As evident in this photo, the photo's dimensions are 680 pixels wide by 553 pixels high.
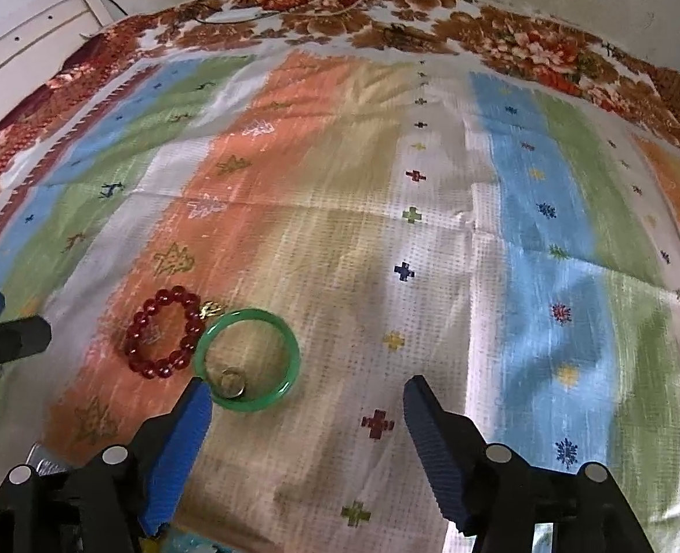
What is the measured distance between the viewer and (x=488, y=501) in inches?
2.48

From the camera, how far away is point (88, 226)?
313 millimetres

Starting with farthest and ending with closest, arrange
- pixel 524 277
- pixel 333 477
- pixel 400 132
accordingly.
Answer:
pixel 400 132, pixel 524 277, pixel 333 477

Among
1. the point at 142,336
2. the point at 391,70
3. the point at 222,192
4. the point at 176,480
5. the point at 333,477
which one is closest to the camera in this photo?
the point at 176,480

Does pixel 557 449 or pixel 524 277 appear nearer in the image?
pixel 557 449

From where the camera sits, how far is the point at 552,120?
439 millimetres

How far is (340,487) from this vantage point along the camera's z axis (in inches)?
7.13

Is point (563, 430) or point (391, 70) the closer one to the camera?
point (563, 430)

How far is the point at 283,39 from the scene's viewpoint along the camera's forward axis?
2.006 ft

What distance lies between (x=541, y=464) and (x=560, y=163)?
0.351 m

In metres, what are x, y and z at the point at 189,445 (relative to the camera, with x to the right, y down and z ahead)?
(-0.043, 0.049, 0.088)

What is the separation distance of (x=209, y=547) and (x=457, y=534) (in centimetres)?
14.5

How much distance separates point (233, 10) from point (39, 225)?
759 mm

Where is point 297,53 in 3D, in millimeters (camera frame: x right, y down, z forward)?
(-68, -398, 543)

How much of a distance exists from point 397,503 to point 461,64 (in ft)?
2.134

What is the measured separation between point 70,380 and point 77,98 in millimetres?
671

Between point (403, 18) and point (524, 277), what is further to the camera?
point (403, 18)

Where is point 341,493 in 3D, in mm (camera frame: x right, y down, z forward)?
(3, 124, 179)

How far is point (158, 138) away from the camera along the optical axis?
40.5cm

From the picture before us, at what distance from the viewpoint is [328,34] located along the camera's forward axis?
61.9 centimetres

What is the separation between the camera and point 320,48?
1.860ft

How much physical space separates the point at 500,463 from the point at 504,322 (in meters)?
0.197

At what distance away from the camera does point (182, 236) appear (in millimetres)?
301
